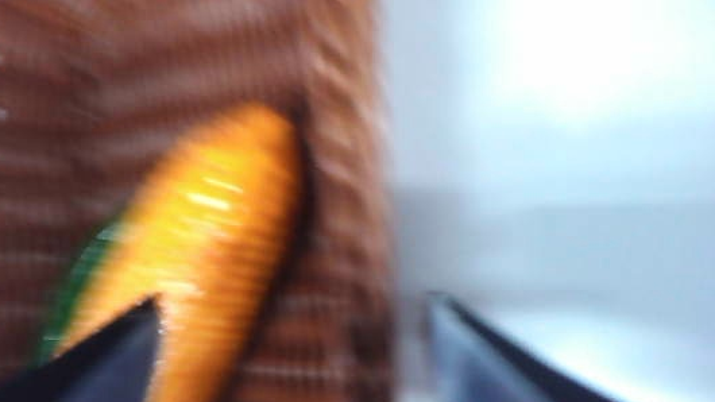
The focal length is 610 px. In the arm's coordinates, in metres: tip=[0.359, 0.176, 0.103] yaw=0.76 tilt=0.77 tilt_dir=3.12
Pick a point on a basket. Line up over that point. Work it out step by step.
Basket: pixel (116, 4)
Going straight down, the gripper lands at: (301, 337)
Offset right in the picture ≈ -0.124 m
Offset up in the picture ≈ 0.122 m
Picture right, in the arm's axes = (cos(yaw), sin(yaw)) = (cos(0.76), sin(0.76)) = (0.725, 0.689)
Picture up, in the arm's axes = (-sin(yaw), cos(yaw)) = (-0.689, 0.725)
Move = offset right · picture right + offset up · picture up = -0.124 · (0.725, 0.689) + 0.122 · (-0.689, 0.725) = (-0.174, 0.003) m
Goal = tip + move = (0.359, 0.176) + (-0.174, 0.003) = (0.185, 0.179) m
Length of the move = √((-0.174)² + 0.003²) = 0.174 m
Lined up before moving (within 0.02 m)? 0.174 ≥ 0.02, so no
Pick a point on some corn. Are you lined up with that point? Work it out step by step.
Corn: pixel (207, 227)
Going straight down, the gripper lands at: (301, 337)
Offset right in the picture ≈ -0.047 m
Offset up in the picture ≈ 0.026 m
Picture right, in the arm's axes = (cos(yaw), sin(yaw)) = (cos(0.76), sin(0.76)) = (0.725, 0.689)
Picture up, in the arm's axes = (-sin(yaw), cos(yaw)) = (-0.689, 0.725)
Move = offset right · picture right + offset up · picture up = -0.047 · (0.725, 0.689) + 0.026 · (-0.689, 0.725) = (-0.052, -0.014) m
Goal = tip + move = (0.359, 0.176) + (-0.052, -0.014) = (0.307, 0.162) m
Length of the move = √((-0.052)² + (-0.014)²) = 0.054 m
Lined up (within 0.02 m)? 0.054 ≥ 0.02, so no
